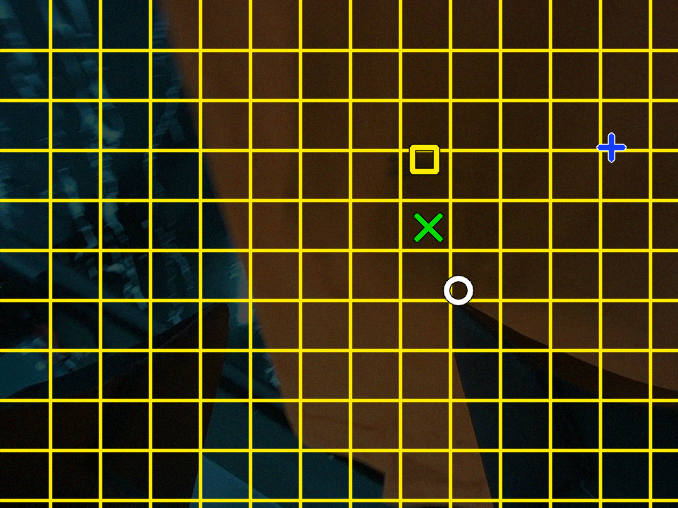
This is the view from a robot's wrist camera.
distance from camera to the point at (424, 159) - 13.7 centimeters
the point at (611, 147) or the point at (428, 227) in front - The point at (611, 147)
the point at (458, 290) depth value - 16.1 centimeters
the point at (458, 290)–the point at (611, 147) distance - 7.1 centimeters
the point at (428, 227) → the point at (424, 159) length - 2.6 centimeters
